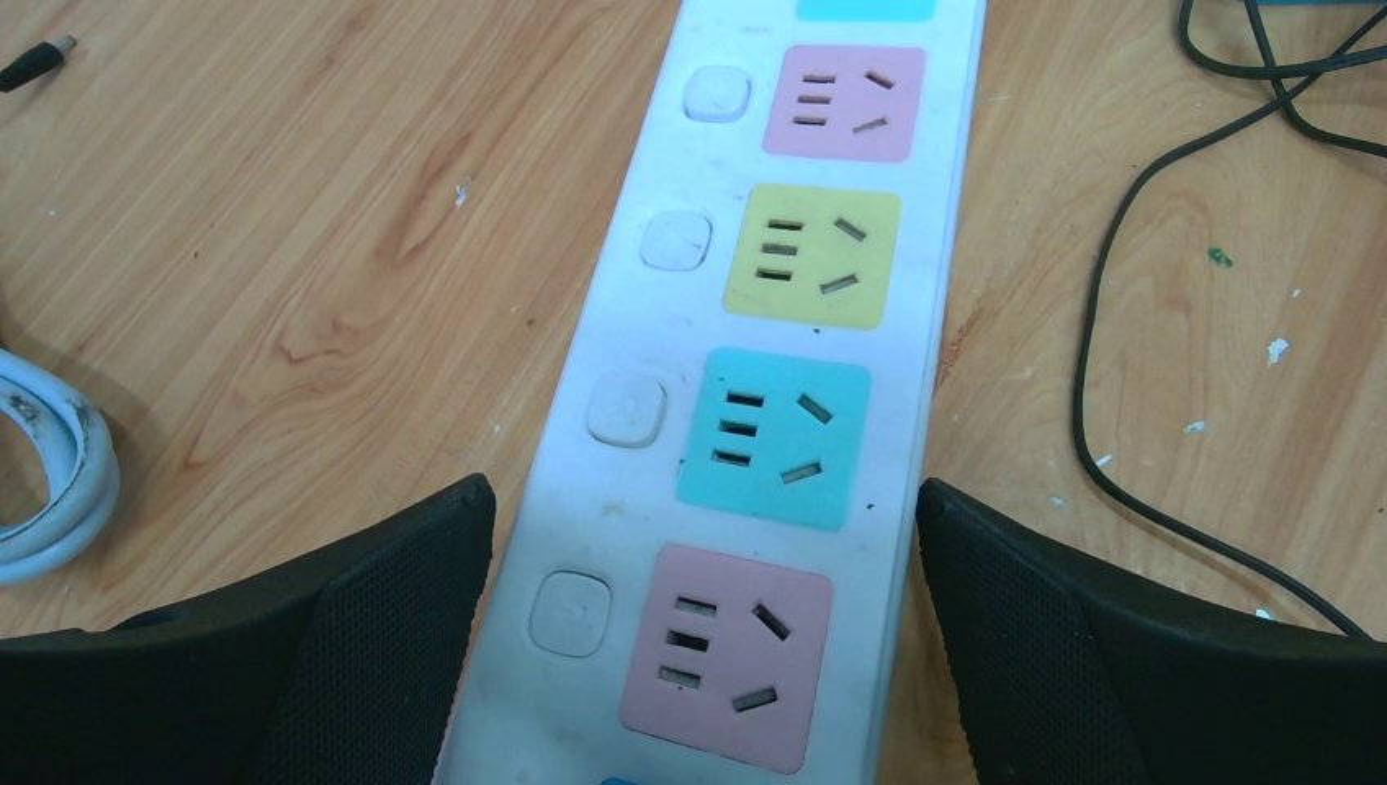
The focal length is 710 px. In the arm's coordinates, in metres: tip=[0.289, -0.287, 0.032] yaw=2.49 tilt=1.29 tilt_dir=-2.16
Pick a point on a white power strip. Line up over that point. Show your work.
White power strip: pixel (681, 654)
Spot straight below the gripper: (702, 487)
Error right in the picture ≈ 0.000 m
Error up in the picture ≈ -0.035 m
Picture right, in the arm's axes = (cos(yaw), sin(yaw)) = (cos(2.49), sin(2.49)) = (-0.795, 0.606)
Picture up, in the arm's axes = (-sin(yaw), cos(yaw)) = (-0.606, -0.795)
Move = error right * picture right + error up * picture up = 0.000 * (-0.795, 0.606) + (-0.035) * (-0.606, -0.795) = (0.021, 0.028) m
Target = tip + move = (0.289, -0.287) + (0.021, 0.028) = (0.310, -0.259) m
Distance to move = sqrt(0.021^2 + 0.028^2) = 0.035 m
Lined up to begin with (within 0.02 m)? 0.035 >= 0.02, so no
